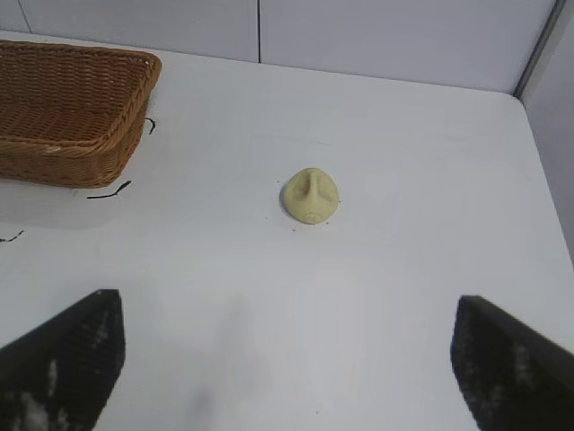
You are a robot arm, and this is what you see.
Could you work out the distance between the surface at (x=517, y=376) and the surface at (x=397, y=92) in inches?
25.3

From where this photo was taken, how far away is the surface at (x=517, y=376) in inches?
3.7

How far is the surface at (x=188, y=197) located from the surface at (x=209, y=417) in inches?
9.4

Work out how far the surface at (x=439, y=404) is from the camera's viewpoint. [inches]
14.1

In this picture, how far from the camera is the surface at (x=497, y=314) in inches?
4.2

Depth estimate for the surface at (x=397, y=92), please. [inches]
27.2

